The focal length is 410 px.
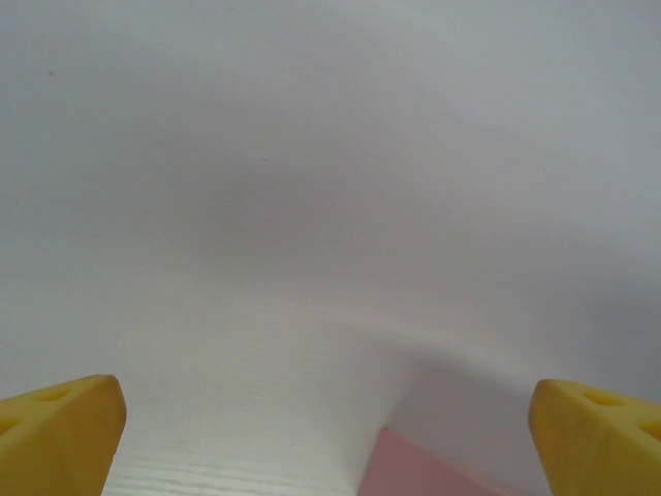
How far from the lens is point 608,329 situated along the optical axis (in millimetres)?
303

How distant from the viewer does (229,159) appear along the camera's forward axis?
22.4 cm

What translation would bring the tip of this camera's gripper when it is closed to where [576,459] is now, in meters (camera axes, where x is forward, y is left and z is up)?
(-0.014, -0.047, -0.007)

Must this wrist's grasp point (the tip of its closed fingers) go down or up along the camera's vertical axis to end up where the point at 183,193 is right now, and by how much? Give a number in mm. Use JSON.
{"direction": "up", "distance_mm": 63}

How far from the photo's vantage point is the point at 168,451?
0.192 metres

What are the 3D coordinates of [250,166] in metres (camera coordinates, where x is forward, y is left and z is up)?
(0.227, 0.043, 0.045)

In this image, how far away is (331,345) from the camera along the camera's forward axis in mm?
229

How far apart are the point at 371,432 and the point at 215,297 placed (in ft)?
0.381

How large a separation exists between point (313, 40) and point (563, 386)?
0.771ft

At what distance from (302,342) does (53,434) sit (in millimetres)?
158

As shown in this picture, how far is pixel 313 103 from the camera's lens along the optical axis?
0.801 feet

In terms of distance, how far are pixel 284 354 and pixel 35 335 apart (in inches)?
4.61

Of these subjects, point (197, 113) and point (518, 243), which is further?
point (518, 243)

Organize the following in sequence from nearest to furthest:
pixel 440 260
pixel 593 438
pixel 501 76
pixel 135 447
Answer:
pixel 593 438 < pixel 135 447 < pixel 440 260 < pixel 501 76

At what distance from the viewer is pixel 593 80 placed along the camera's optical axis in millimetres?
330

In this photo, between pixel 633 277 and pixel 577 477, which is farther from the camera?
pixel 633 277

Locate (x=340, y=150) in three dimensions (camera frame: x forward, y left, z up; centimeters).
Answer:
(24.7, -0.8, 5.9)

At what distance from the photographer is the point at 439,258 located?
0.261 metres

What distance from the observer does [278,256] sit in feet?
0.741

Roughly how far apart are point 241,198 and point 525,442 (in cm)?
23.9

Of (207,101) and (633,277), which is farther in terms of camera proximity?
(633,277)

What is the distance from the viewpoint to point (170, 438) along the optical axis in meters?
0.193

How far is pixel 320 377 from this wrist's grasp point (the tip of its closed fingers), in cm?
13.7

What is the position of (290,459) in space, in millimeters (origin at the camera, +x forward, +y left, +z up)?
(210, 19, -110)

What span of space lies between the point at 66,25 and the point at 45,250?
116 mm

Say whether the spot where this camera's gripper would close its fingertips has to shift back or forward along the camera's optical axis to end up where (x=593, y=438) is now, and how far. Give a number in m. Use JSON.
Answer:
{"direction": "back", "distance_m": 0.019}

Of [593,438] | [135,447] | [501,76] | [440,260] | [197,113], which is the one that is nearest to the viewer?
[593,438]
